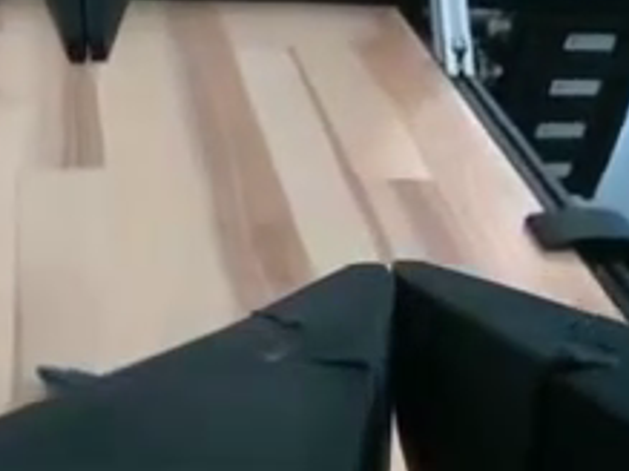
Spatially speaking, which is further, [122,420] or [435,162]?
[435,162]

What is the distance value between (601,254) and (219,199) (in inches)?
7.77

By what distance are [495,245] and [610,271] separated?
0.190 ft

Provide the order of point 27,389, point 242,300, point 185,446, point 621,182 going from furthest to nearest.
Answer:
1. point 621,182
2. point 242,300
3. point 27,389
4. point 185,446

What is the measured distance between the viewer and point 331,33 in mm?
650

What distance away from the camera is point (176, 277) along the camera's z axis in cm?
42.1

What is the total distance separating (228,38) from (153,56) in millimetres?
59

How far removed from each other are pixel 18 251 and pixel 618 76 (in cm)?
54.6

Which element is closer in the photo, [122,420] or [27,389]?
[122,420]

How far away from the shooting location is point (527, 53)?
741 mm

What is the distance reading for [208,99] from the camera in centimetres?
55.1

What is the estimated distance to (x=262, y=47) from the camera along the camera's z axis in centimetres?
61.4

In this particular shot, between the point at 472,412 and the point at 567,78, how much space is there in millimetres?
731

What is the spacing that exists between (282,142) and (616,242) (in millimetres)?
186

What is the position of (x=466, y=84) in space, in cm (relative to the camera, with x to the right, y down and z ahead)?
(10.1, -10.1, 61.3)

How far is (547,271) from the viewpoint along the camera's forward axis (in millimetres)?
461

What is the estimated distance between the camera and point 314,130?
1.772 ft

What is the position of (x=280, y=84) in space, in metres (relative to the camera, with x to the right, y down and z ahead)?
(-0.022, -0.095, 0.576)

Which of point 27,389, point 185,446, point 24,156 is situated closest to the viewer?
point 185,446

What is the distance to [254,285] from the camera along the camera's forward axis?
424 millimetres

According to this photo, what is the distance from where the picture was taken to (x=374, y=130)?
1.803ft

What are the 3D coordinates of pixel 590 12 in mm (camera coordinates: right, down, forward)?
(221, -179, 736)

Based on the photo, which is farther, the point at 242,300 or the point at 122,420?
the point at 242,300
